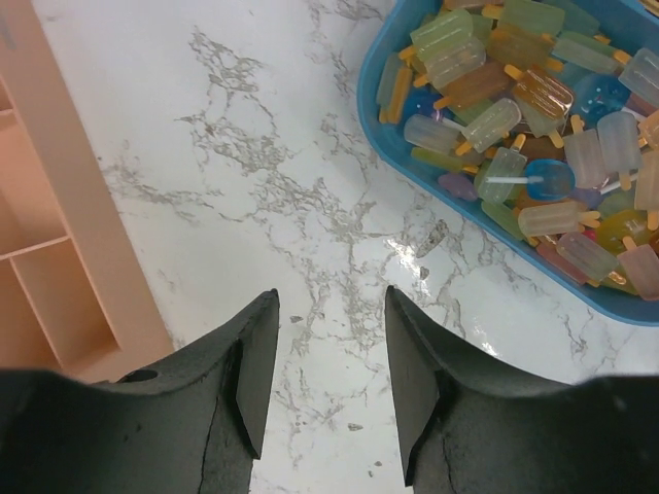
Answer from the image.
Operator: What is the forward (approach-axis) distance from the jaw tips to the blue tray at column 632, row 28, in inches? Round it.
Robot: 4in
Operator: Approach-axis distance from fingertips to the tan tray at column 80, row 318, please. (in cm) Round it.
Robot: 6cm
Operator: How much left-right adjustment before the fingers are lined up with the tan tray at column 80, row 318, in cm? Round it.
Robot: 17cm left
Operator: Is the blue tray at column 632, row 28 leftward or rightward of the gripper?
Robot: right
